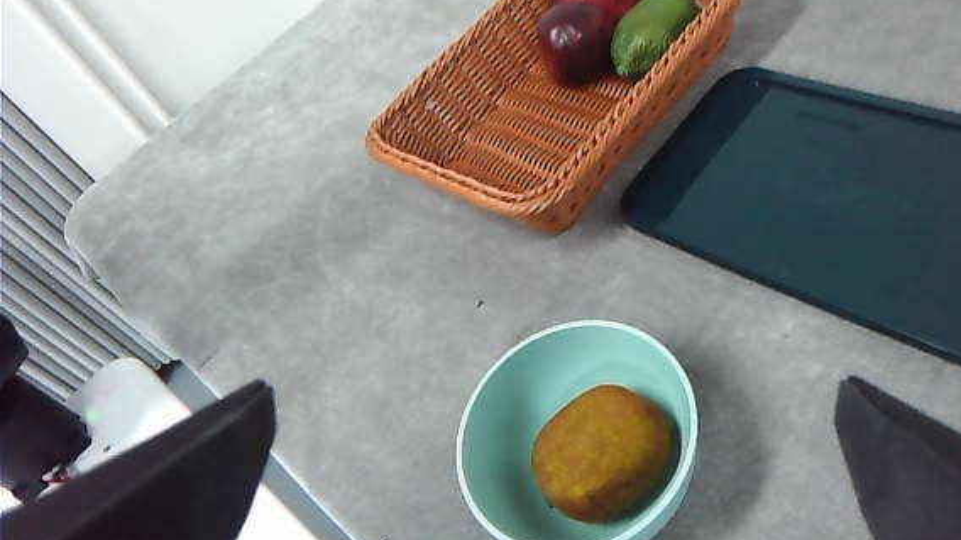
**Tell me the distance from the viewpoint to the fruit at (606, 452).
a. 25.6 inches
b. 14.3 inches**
b

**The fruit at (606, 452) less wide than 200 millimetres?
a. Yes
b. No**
a

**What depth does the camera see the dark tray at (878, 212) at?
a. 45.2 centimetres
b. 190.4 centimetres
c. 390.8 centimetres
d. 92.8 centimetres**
a

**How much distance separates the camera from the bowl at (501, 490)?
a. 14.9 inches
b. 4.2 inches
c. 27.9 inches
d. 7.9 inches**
a

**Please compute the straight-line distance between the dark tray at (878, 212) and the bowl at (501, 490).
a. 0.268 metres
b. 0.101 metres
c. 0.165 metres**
a

